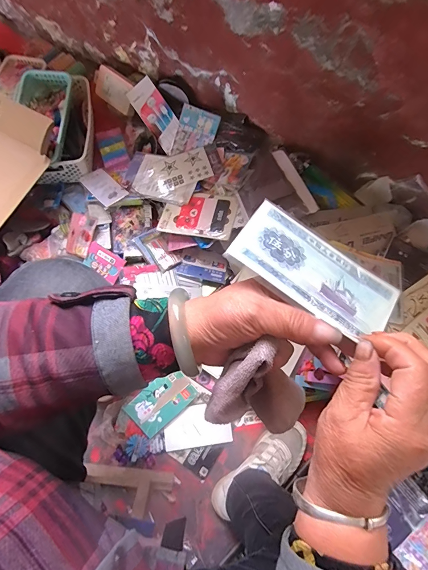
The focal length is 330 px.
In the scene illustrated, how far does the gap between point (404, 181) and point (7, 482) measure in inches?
33.82

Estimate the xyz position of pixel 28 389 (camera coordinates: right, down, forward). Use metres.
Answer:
(-0.143, 0.081, 0.250)

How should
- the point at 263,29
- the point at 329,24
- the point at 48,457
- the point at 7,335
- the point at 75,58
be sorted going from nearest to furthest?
the point at 7,335 < the point at 48,457 < the point at 329,24 < the point at 263,29 < the point at 75,58

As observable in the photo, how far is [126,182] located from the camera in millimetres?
841

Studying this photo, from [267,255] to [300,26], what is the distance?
1.883 feet

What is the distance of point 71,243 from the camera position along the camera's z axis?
0.80 m

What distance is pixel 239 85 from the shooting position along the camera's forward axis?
30.52 inches

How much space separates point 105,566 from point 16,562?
0.07m

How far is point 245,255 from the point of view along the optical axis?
0.24 meters

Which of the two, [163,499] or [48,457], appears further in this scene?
[163,499]

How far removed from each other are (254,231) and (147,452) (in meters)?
0.63

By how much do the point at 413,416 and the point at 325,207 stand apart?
2.017 ft

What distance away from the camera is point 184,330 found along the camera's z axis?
251mm

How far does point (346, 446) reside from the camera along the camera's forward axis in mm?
206

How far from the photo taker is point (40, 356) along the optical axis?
24.8cm

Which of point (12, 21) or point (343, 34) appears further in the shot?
point (12, 21)

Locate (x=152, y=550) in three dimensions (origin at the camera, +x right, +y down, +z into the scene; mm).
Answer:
(-69, 299, 367)

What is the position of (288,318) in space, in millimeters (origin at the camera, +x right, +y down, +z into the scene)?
(52, 24, 227)

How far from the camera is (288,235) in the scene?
262 millimetres

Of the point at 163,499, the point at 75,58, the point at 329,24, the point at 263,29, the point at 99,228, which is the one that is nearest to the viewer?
the point at 329,24

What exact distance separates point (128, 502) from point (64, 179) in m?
0.79

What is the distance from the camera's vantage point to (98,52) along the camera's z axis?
0.93m

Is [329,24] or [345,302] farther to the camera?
[329,24]
